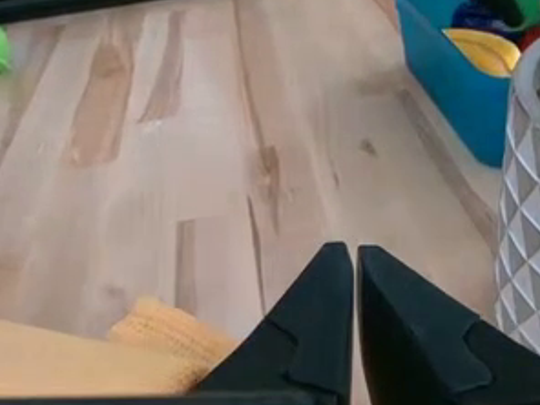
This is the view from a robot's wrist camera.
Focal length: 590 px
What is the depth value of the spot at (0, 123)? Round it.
I'd estimate 20 inches.
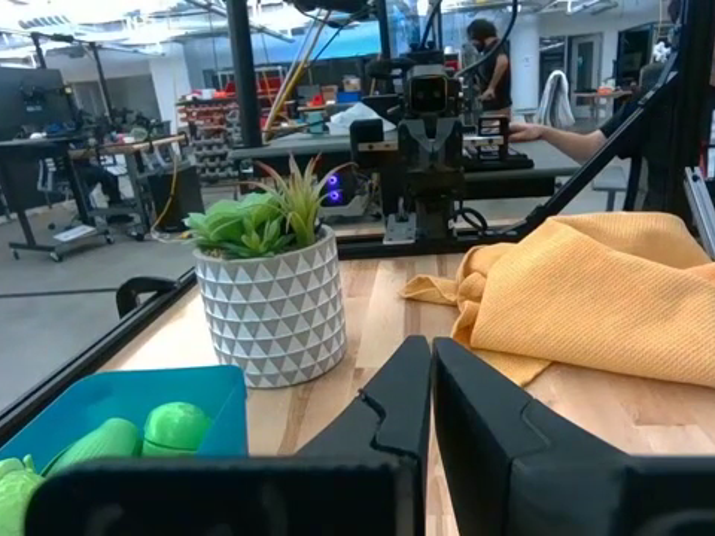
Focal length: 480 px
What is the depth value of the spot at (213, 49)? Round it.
I'd estimate 176 inches.
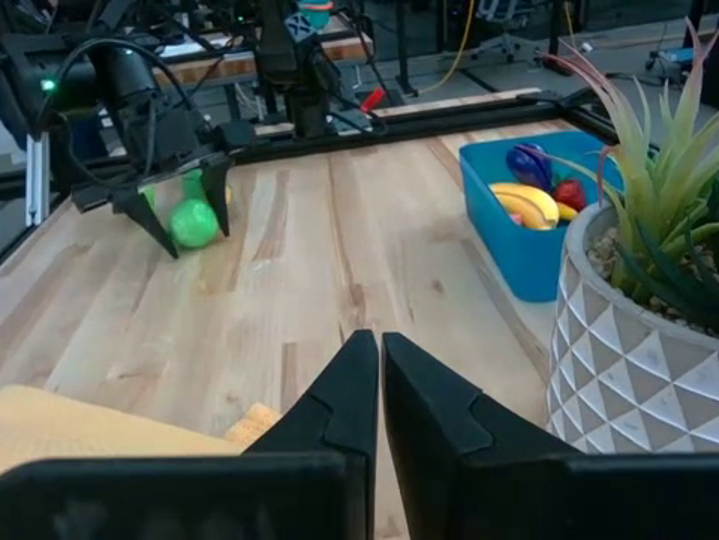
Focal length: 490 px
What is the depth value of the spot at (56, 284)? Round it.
I'd estimate 19 inches.
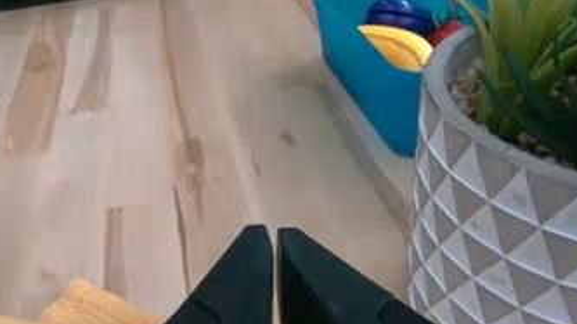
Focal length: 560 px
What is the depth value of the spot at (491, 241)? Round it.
I'd estimate 8 inches.
